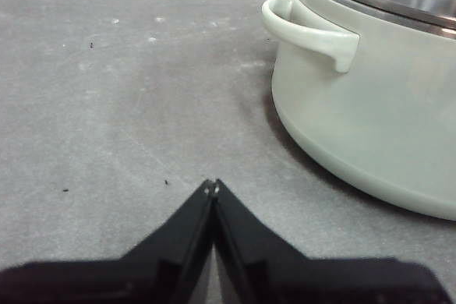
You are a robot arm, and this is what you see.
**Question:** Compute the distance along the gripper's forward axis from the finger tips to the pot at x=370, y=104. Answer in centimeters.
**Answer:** 8.8 centimeters.

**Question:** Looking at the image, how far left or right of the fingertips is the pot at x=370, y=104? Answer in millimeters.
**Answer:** Right: 95 millimeters.

